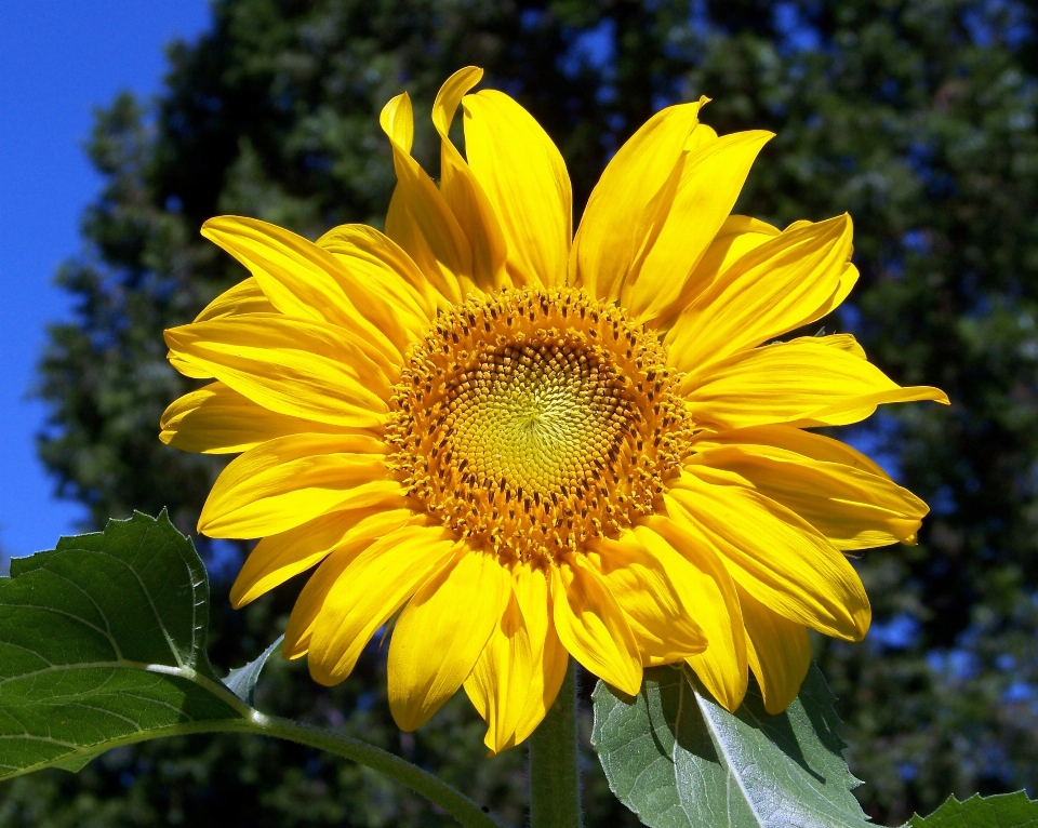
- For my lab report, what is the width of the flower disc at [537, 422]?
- 6.9 cm
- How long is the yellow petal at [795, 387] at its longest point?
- 6.2 cm
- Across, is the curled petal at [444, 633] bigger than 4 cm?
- nope
